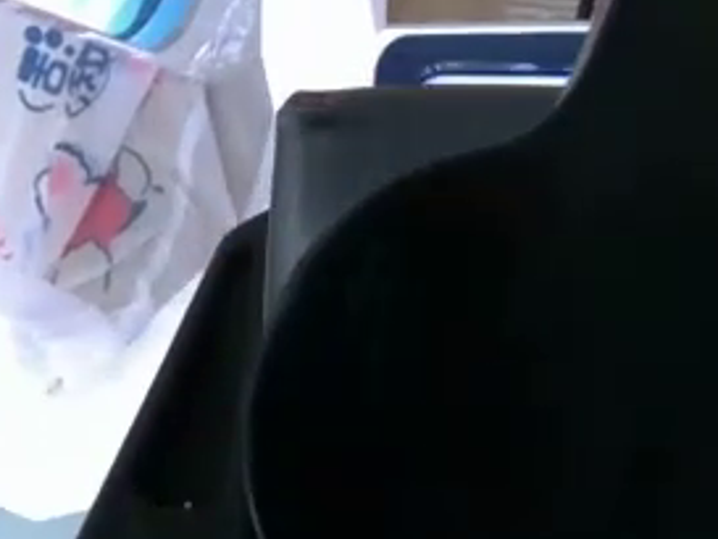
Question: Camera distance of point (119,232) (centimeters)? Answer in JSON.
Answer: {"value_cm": 41.5}

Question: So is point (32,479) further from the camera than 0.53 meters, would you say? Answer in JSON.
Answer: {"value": false}

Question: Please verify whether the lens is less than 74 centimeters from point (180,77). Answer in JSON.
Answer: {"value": true}

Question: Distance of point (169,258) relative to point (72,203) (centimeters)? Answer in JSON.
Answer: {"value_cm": 6.3}

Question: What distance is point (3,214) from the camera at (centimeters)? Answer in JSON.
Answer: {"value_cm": 40.3}

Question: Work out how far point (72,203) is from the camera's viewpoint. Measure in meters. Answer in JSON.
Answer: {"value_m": 0.420}

